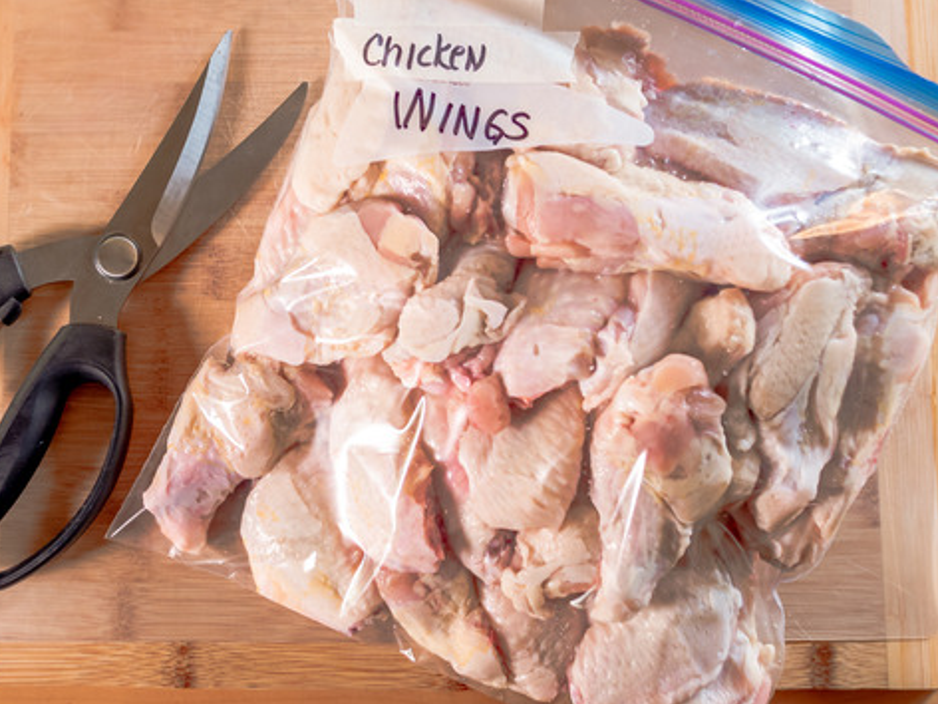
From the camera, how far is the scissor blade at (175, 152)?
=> Roughly 60.5 cm from the viewpoint.
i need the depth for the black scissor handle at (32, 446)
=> It's about 58.5 cm away.
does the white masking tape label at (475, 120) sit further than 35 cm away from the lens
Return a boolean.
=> true
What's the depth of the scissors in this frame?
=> 58.7 cm from the camera.
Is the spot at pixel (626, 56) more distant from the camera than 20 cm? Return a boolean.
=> true
